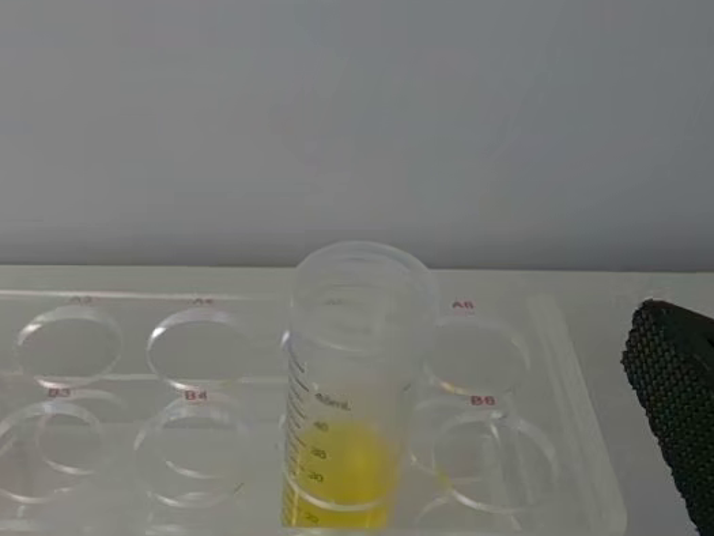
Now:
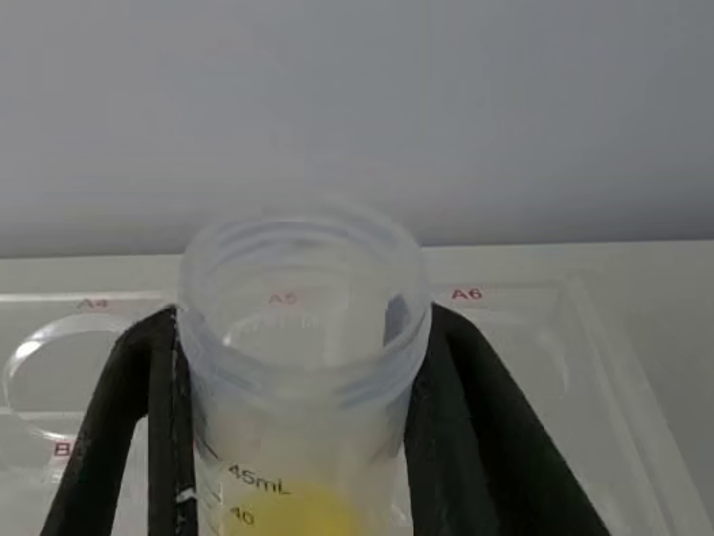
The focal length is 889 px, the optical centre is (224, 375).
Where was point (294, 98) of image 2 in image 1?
[340, 151]
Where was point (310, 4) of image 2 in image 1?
[357, 83]
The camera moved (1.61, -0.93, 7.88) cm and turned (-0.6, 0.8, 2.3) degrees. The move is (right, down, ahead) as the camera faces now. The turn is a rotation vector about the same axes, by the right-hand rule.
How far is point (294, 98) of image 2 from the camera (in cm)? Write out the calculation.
Same point in image 1: (340, 151)
Lens distortion: small
With the camera's turn undone = (340, 151) rotated by (0.6, -0.8, -2.3) degrees = (318, 137)
Parallax in y = 137 - 98 = 39 px
Pixels from centre = 137 - 375 = -238 px
Depth = (focal length * move down - pixels from centre * move ahead) / parallax = (889 * (-0.93) - (-238) * 7.88) / 39 = (-826.77 - (-1875.44)) / 39 = 1048.67 / 39 = 26.9 cm
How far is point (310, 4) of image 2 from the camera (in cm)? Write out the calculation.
Same point in image 1: (357, 83)
Lens distortion: small
With the camera's turn undone = (357, 83) rotated by (0.6, -0.8, -2.3) degrees = (333, 68)
Parallax in y = 68 - 4 = 64 px
Pixels from centre = 68 - 375 = -307 px
Depth = (focal length * move down - pixels from centre * move ahead) / parallax = (889 * (-0.93) - (-307) * 7.88) / 64 = (-826.77 - (-2419.16)) / 64 = 1592.39 / 64 = 24.9 cm
